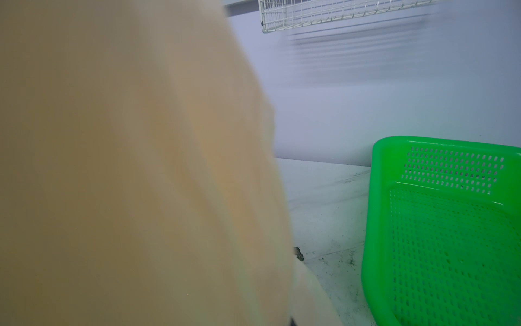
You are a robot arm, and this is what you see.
the green basket seen at (442, 264) L/R of the jaws - right
TCP approach distance the green basket seen at (442, 264) - 110 mm
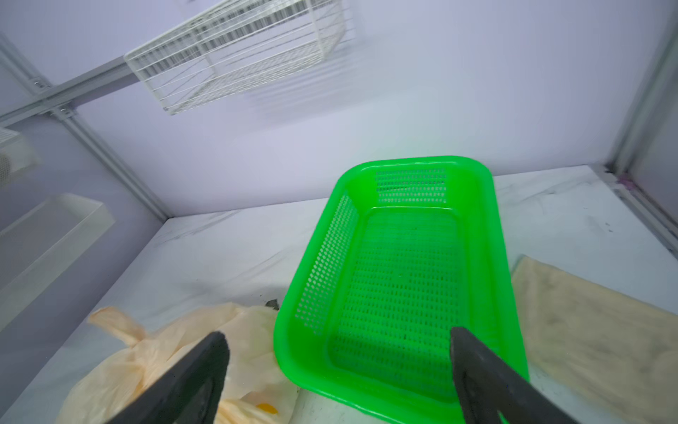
the green basket seen at (401, 274) L/R of the jaws - right
TCP approach distance the bag seen at (260, 393) - 88 mm
